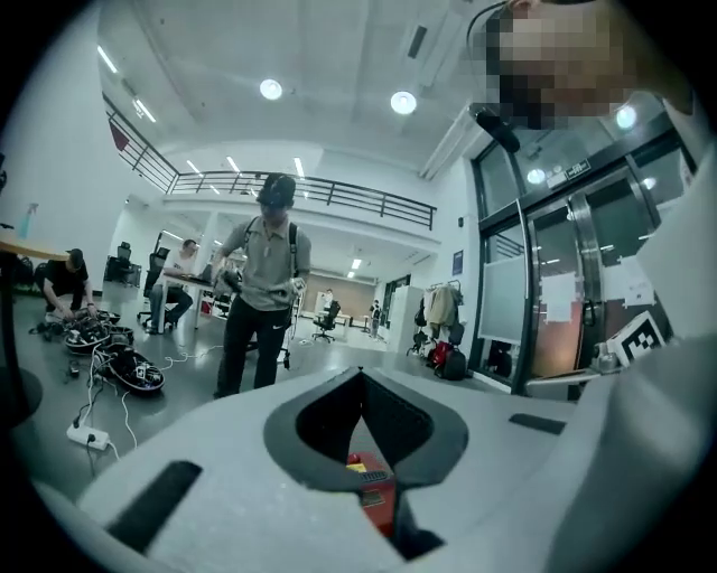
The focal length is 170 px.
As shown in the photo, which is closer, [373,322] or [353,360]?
[353,360]

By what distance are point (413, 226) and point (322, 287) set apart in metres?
4.246

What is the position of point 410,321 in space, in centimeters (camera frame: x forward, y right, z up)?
(400.5, 128.4, -91.8)

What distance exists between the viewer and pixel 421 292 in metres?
4.123

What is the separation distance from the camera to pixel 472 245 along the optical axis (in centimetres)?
276.7

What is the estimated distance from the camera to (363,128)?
367.5 cm

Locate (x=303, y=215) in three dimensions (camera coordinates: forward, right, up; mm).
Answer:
(3508, -1234, 1548)

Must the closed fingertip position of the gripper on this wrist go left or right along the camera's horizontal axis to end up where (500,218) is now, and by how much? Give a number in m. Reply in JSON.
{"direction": "right", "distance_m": 2.433}

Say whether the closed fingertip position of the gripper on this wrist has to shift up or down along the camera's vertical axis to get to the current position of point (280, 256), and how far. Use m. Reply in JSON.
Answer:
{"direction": "up", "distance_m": 0.218}

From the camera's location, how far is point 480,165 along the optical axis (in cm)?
299.9

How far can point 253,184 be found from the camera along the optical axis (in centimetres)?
367.5

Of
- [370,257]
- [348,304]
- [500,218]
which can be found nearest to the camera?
[500,218]

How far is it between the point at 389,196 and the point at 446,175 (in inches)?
66.89

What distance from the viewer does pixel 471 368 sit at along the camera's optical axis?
2.461m

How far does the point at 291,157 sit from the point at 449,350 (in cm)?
734.3

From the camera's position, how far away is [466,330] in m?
2.581

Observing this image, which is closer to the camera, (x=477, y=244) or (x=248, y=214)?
(x=477, y=244)

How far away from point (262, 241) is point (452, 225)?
12.368ft

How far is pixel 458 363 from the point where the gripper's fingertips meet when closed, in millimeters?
2828

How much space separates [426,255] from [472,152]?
2880mm

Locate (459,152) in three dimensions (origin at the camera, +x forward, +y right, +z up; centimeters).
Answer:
(315.1, 249.9, 326.3)

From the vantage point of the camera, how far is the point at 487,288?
8.381ft

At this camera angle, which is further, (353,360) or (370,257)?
(370,257)

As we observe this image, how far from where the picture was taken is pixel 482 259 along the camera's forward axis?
274.6 cm

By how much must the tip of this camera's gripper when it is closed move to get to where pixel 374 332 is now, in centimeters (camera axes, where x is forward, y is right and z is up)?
(611.2, 60.8, -178.0)

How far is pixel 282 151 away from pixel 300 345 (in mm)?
6288

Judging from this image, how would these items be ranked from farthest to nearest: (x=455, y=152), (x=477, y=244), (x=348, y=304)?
(x=348, y=304) > (x=455, y=152) > (x=477, y=244)
